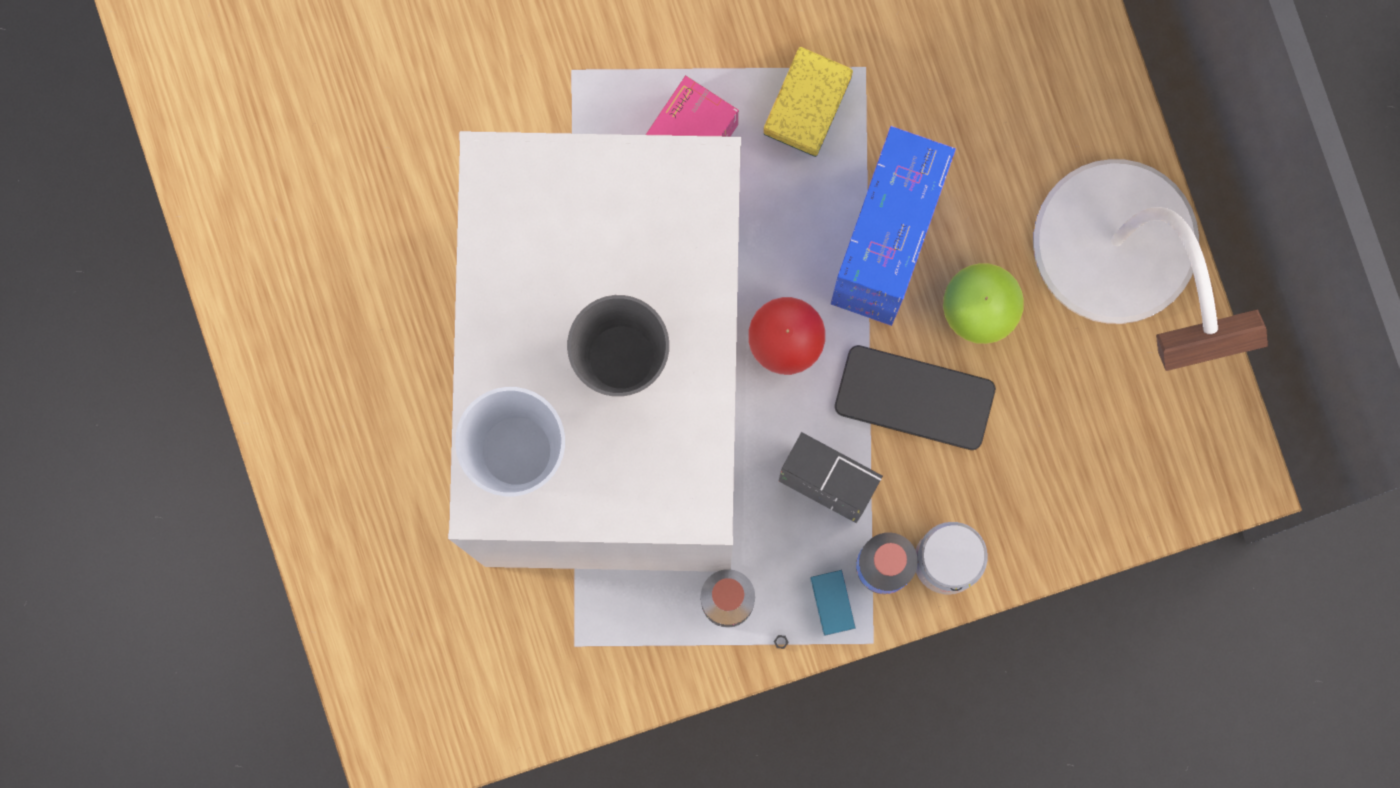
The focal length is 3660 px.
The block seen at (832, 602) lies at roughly 11.5 feet from the camera.
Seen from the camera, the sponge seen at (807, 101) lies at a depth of 11.6 feet.
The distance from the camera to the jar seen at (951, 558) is 11.3 feet.
